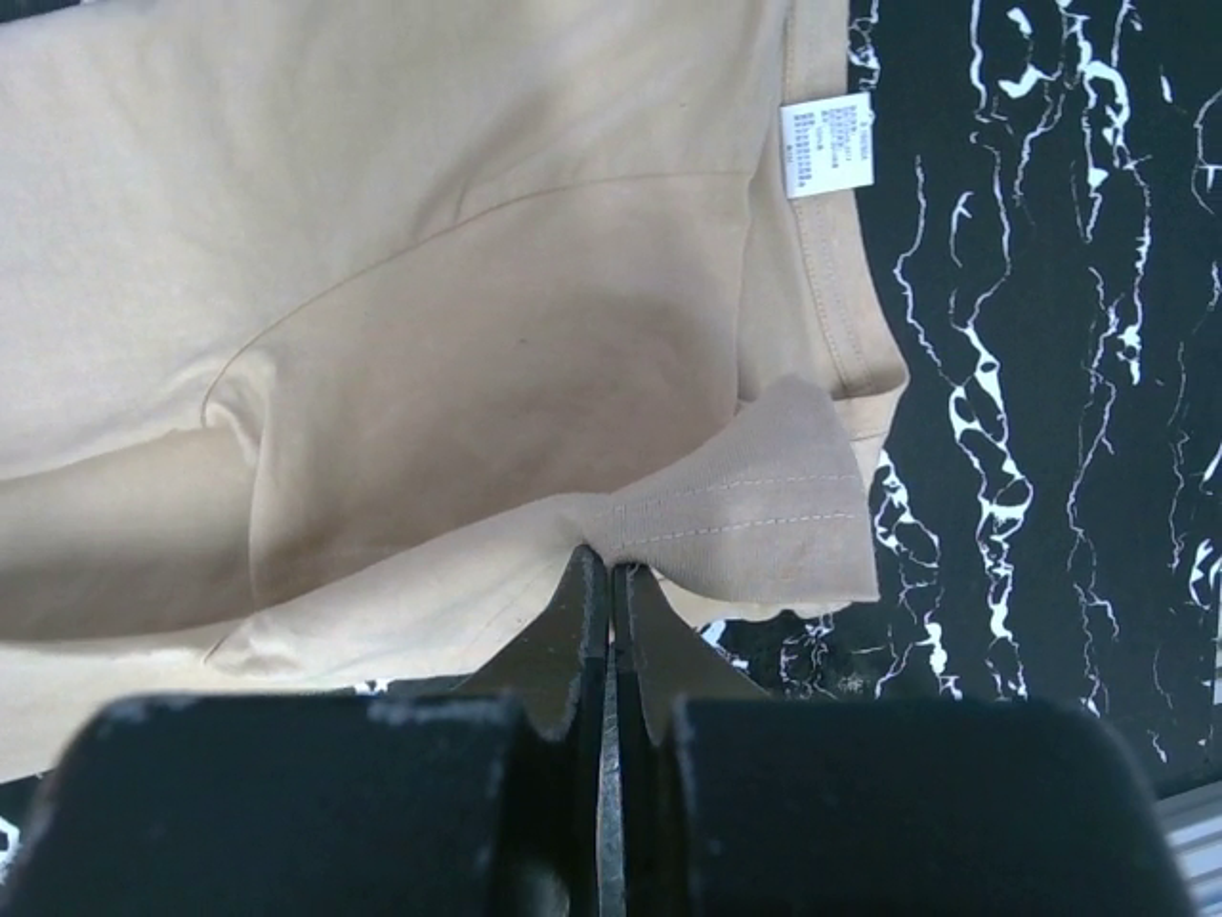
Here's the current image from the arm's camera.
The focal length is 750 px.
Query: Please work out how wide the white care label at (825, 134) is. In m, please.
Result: about 0.031 metres
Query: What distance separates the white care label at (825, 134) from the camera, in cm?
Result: about 26.1 centimetres
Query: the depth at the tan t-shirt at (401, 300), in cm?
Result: about 25.8 centimetres
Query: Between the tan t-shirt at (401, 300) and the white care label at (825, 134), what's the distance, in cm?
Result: about 15.9 centimetres
